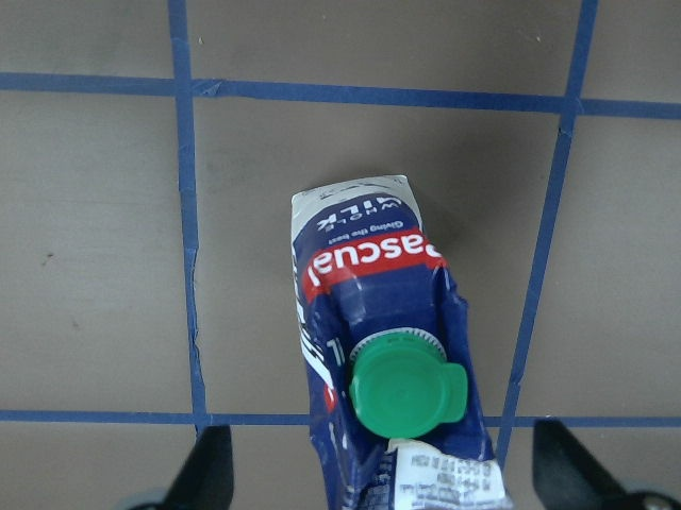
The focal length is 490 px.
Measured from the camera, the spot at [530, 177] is 32 cm away.
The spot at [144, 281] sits 34 cm from the camera.
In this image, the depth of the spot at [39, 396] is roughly 36 cm.
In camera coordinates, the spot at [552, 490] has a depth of 13 cm.
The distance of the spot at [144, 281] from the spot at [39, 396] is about 13 cm.
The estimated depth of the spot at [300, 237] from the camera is 21 cm.
